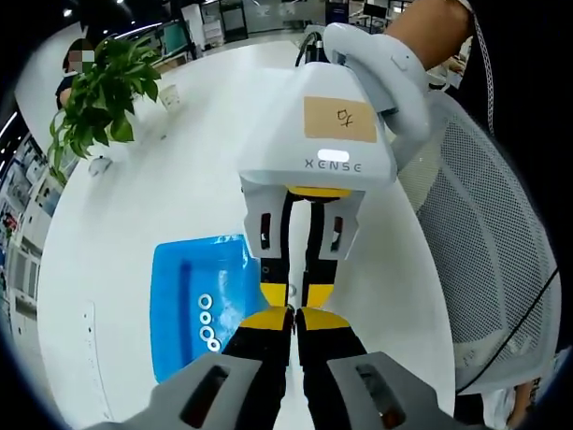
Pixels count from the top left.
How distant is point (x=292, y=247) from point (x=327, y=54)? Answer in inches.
8.2 inches
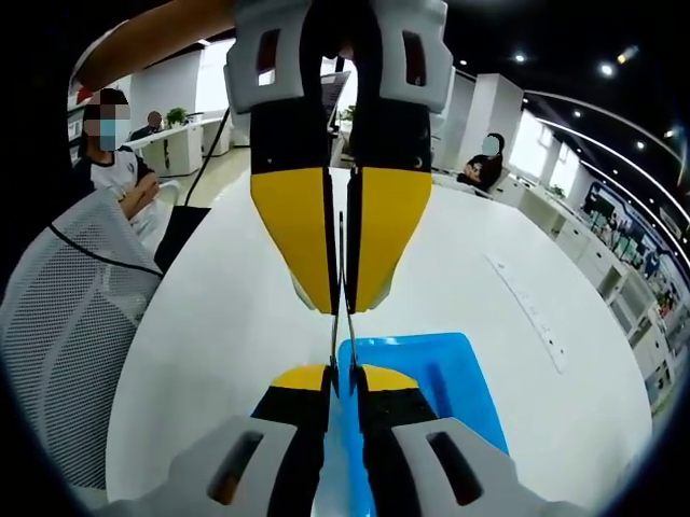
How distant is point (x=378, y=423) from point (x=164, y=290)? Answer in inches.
11.8 inches
